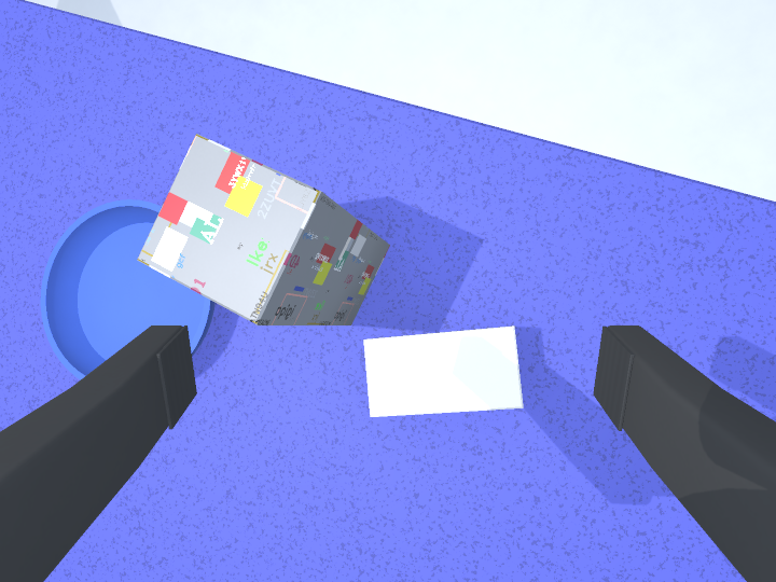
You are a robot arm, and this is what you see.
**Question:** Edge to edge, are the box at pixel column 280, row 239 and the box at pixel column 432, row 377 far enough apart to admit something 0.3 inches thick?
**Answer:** yes

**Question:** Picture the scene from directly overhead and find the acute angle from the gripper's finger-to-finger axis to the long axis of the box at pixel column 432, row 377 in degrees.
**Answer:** 5

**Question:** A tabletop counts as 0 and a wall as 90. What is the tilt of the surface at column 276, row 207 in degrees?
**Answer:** 0

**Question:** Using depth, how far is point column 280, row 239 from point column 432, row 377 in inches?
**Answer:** 4.2

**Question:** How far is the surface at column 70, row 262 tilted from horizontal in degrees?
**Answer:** 66

